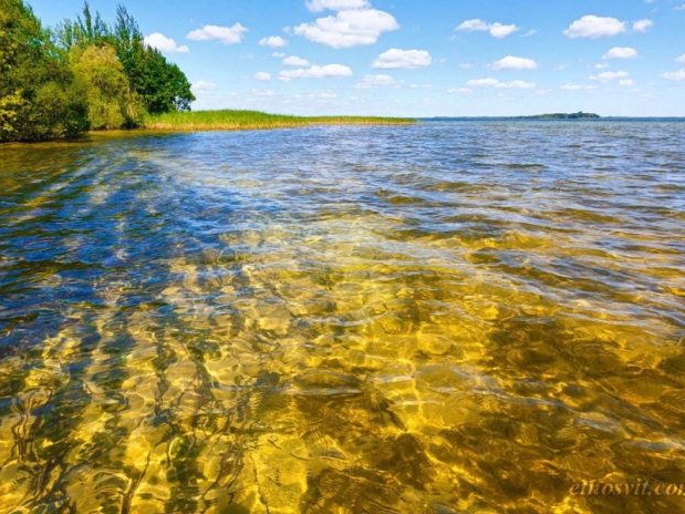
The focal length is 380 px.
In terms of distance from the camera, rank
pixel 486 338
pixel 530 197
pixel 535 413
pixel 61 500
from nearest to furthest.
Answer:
pixel 61 500
pixel 535 413
pixel 486 338
pixel 530 197

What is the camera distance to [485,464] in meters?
3.02

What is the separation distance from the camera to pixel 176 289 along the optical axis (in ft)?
19.3

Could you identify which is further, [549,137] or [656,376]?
[549,137]

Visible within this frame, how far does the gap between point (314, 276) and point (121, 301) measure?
292 centimetres

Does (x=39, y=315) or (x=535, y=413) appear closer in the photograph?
(x=535, y=413)

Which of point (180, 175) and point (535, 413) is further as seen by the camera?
point (180, 175)

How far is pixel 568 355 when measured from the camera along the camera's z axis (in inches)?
169

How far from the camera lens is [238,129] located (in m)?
57.6

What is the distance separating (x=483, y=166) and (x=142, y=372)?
1814cm

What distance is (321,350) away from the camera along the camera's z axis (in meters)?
4.47

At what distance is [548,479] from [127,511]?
3.07 metres

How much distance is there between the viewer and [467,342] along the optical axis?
4.61 metres

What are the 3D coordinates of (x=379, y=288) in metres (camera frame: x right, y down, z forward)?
(0.57, 0.49, 5.97)

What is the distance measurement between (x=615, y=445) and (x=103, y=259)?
7923mm

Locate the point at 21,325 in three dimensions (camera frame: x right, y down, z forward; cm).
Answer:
(-411, 87, 482)

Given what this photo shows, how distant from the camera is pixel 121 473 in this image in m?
2.91

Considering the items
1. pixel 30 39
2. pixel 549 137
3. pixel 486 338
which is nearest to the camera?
pixel 486 338

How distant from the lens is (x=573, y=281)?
6.03m

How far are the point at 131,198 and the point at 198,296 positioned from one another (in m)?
8.33

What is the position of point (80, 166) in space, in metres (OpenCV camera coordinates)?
(-12.94, -4.45, 18.58)

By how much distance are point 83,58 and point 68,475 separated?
57.9m

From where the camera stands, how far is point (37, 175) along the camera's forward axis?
15927 millimetres
